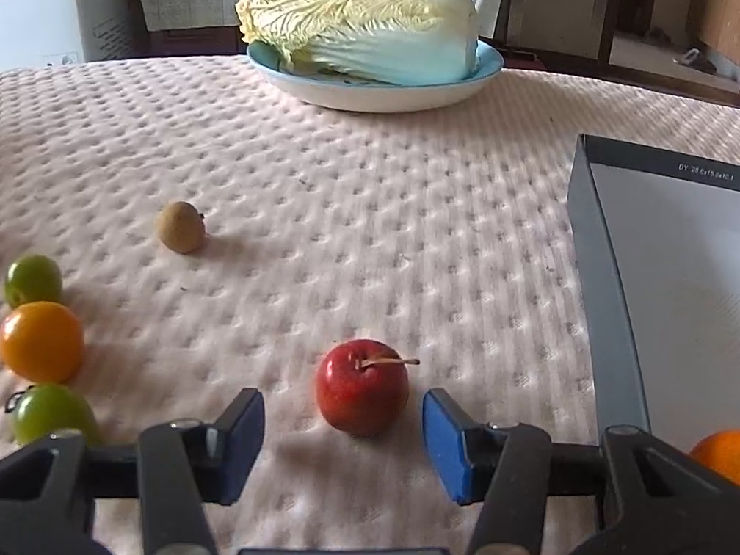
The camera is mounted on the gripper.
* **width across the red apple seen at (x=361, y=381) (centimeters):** 2.9
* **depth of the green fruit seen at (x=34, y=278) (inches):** 7.9
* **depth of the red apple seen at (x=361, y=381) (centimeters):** 15.8
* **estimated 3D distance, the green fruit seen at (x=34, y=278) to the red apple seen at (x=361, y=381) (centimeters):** 14.3
